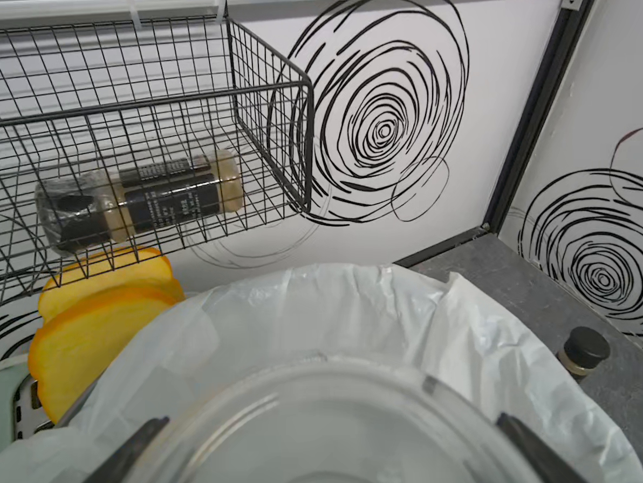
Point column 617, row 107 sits 52 centimeters from the camera.
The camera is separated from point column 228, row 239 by 48 centimeters.
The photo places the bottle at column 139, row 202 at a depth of 21 centimeters.
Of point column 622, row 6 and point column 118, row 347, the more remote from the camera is point column 622, row 6.
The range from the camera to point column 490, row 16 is 47 centimeters.
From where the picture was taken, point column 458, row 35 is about 47 centimeters away.
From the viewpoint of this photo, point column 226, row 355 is 22 centimeters away.
